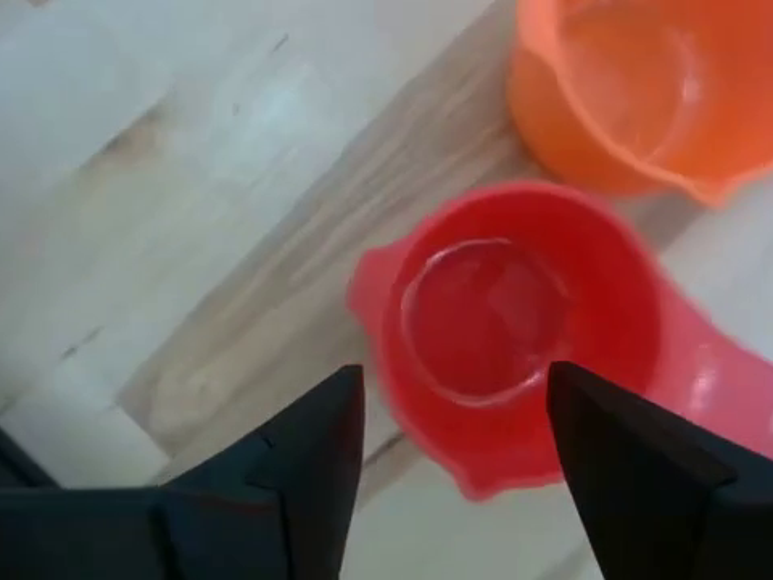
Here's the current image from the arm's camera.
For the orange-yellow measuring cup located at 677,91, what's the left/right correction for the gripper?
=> Right 8.8 centimetres.
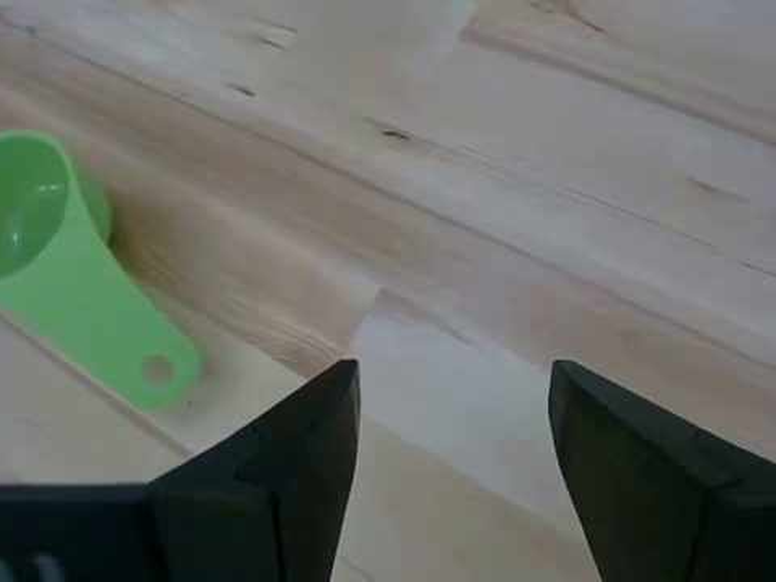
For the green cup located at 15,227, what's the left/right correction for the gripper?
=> Left 18.1 centimetres.
